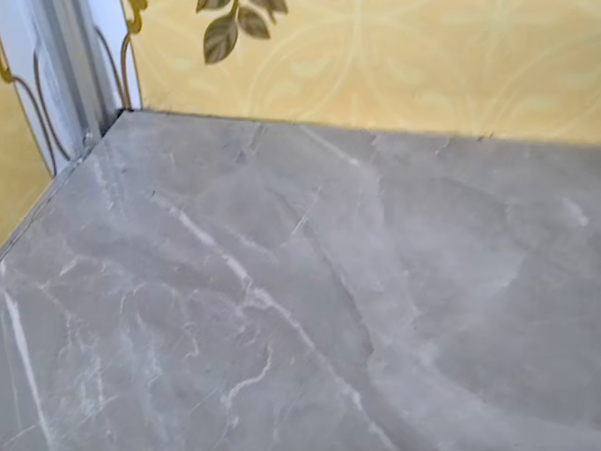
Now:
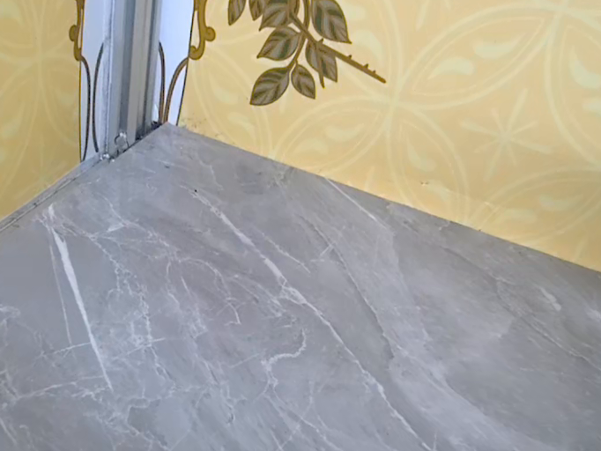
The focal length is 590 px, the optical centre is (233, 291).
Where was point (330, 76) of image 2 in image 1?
[279, 8]
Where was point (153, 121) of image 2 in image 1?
[117, 109]
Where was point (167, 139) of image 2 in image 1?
[124, 134]
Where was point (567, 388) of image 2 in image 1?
[593, 334]
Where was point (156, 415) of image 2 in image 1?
out of view
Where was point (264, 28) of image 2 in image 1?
out of view
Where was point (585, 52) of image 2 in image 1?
out of view
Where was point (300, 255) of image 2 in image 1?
[268, 242]
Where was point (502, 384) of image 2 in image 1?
[508, 352]
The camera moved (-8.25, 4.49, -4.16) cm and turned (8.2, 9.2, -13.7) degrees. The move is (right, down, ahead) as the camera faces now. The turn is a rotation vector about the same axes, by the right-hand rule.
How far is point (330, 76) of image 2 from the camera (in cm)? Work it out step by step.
In image 1: (279, 8)
Lens distortion: small, but non-square pixels can throw off triangulation
Depth by eye ≈ 50.1 cm
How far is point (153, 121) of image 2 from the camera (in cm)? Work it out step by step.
In image 1: (117, 109)
Lens distortion: small, but non-square pixels can throw off triangulation
Depth by eye ≈ 57.7 cm
